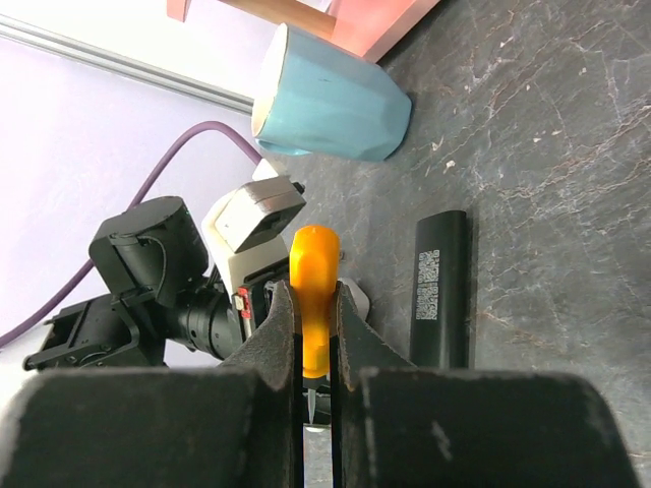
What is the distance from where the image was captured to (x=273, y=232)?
0.812 ft

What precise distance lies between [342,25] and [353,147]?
0.195 meters

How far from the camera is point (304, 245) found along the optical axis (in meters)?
0.123

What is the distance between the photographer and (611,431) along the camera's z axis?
3.1 centimetres

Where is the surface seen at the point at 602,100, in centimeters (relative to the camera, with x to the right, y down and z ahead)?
(12.1, -6.3, 17.0)

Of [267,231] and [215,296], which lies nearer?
[267,231]

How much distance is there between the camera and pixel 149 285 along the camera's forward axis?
27.6 cm

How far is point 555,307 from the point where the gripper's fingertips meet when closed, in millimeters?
107

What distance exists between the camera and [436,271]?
227mm

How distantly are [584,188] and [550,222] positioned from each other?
0.020 m

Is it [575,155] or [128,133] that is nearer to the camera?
[575,155]

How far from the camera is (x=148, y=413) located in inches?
1.26

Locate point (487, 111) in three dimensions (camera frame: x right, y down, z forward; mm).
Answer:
(98, -79, 235)

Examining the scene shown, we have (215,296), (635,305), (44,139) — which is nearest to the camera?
(635,305)

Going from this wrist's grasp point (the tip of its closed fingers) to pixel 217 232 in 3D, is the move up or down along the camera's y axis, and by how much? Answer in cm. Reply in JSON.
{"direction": "up", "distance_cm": 2.5}

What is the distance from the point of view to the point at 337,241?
0.422 feet

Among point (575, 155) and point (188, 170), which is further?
point (188, 170)

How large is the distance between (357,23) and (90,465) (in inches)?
16.49

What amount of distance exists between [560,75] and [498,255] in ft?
0.305

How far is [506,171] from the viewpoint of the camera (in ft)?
0.699

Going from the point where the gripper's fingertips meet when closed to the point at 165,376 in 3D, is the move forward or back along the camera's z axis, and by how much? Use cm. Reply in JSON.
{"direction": "back", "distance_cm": 11.5}

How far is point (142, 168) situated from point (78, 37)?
0.273 metres

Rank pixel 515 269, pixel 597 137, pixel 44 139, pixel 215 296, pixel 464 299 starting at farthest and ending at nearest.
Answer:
pixel 44 139 > pixel 215 296 > pixel 464 299 > pixel 515 269 > pixel 597 137

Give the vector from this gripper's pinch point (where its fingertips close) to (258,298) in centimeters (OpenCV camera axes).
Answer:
(-3.6, 1.3, 8.6)

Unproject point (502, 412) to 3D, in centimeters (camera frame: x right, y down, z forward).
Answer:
(1.5, 1.4, 3.2)

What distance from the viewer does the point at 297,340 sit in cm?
10.3

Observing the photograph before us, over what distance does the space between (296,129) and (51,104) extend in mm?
722
